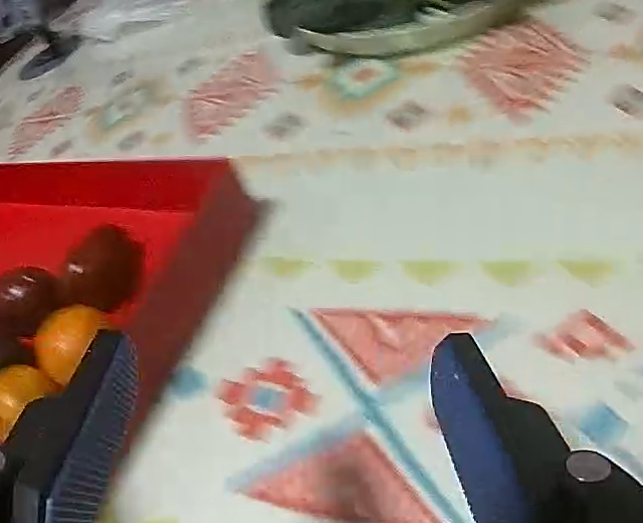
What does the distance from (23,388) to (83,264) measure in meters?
0.066

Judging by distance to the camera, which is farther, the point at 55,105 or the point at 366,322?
the point at 55,105

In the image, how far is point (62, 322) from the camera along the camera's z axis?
226mm

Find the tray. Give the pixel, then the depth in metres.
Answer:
[211, 242], 0.251 metres

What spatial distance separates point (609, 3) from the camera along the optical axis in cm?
31.4

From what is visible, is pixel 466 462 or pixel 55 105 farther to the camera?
pixel 55 105

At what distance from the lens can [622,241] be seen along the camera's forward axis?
0.685 feet

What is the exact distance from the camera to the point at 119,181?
0.994 feet

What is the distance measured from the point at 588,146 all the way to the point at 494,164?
0.140 ft

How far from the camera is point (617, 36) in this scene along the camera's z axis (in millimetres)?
290

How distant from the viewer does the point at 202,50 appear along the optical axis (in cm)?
44.2

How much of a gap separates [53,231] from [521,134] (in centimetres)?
25.5

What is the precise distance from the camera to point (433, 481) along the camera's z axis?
0.176m

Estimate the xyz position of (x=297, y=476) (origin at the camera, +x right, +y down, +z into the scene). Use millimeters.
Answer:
(-7, 69, 191)

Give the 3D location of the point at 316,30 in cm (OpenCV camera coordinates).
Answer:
(-0.2, -13.6, 34.7)

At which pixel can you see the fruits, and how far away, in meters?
[10,298], 0.259 meters

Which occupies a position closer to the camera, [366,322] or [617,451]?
[617,451]

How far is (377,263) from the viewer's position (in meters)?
0.243

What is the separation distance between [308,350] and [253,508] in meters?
0.062
